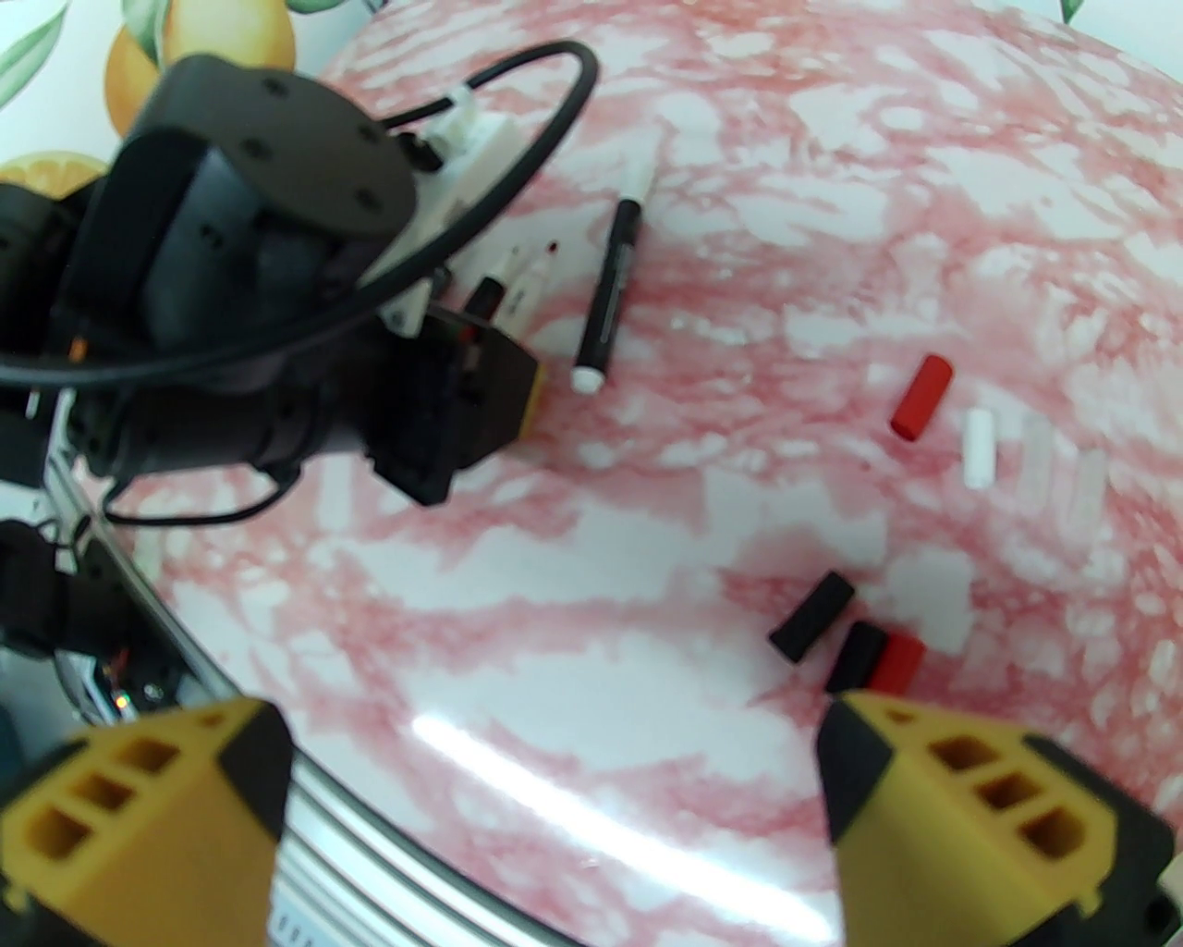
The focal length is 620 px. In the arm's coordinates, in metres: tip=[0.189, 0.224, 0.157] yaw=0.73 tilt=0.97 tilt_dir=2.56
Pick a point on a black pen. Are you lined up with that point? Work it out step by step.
Black pen: at (589, 373)
Going straight down, the gripper lands at: (702, 728)
Gap right in the image ~ -0.036 m
Gap up in the image ~ 0.159 m
Image right, in the arm's axes = (cos(yaw), sin(yaw)) = (cos(0.73), sin(0.73)) = (0.745, 0.667)
Image up, in the arm's axes = (-sin(yaw), cos(yaw)) = (-0.667, 0.745)
Move = gap right * image right + gap up * image up = -0.036 * (0.745, 0.667) + 0.159 * (-0.667, 0.745) = (-0.133, 0.094) m
New position = tip + move = (0.189, 0.224) + (-0.133, 0.094) = (0.056, 0.318) m
Length of the move = sqrt((-0.133)**2 + 0.094**2) = 0.163 m
Lined up (within 0.02 m)? 0.163 >= 0.02, so no
